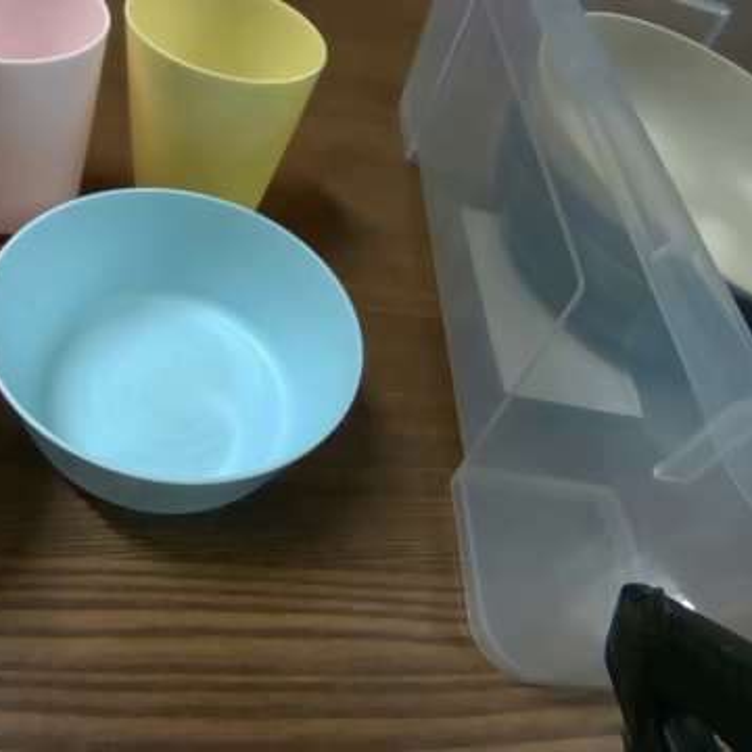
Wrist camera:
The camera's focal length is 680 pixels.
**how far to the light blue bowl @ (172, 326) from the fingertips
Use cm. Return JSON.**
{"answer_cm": 18.5}

